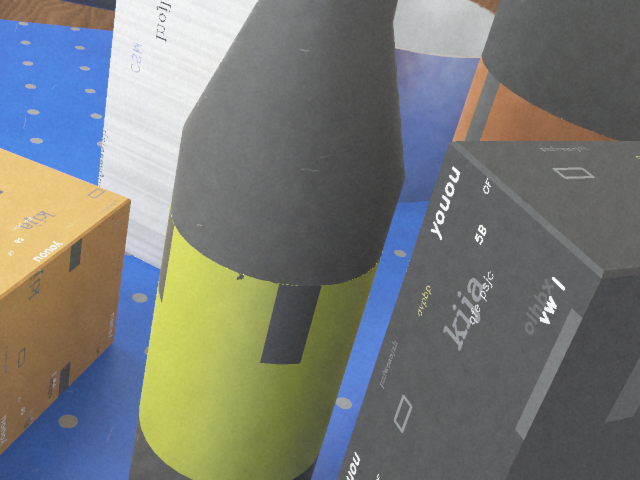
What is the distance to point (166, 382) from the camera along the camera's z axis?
24.2 cm

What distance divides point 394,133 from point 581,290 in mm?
93

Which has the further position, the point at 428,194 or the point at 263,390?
the point at 428,194

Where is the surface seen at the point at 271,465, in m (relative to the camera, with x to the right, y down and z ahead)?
(-0.014, 0.066, 0.249)

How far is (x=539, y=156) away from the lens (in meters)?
0.156

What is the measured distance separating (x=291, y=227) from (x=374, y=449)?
0.055 m

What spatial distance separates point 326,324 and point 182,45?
0.559ft

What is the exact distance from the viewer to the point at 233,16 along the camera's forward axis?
1.091ft

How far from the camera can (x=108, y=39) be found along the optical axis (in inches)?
25.00

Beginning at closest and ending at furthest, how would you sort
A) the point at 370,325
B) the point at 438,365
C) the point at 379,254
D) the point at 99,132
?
the point at 438,365
the point at 379,254
the point at 370,325
the point at 99,132

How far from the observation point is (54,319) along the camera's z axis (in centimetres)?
29.3

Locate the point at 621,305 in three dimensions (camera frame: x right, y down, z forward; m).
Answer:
(0.046, 0.010, 0.130)

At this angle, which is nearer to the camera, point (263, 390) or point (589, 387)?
point (589, 387)

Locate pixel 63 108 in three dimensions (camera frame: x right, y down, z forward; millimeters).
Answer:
(-157, -81, 523)

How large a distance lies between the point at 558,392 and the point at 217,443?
0.421ft

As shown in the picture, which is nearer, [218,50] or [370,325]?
[218,50]

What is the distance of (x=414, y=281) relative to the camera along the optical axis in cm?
16.6

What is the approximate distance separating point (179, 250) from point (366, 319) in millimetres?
197

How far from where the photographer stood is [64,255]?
0.283 metres

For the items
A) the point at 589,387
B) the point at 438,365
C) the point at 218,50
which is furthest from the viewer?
the point at 218,50

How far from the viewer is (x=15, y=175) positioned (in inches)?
12.30

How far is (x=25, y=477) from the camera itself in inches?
11.29

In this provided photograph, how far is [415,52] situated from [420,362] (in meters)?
0.322
